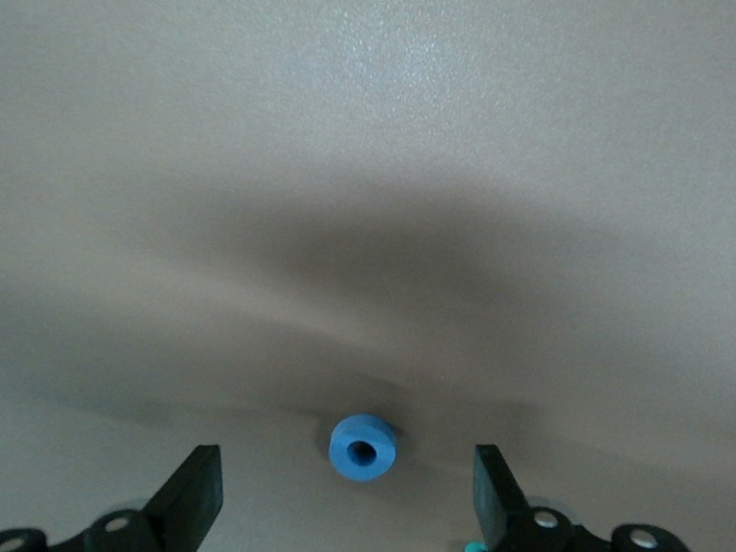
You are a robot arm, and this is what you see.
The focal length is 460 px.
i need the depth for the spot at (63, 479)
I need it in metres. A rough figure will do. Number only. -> 0.19
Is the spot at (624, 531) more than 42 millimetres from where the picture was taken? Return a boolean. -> true
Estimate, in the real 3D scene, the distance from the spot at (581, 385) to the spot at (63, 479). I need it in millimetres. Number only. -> 210
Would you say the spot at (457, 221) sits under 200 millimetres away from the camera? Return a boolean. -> true
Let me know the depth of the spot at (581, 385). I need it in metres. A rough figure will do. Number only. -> 0.17
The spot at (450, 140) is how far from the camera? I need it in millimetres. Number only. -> 147
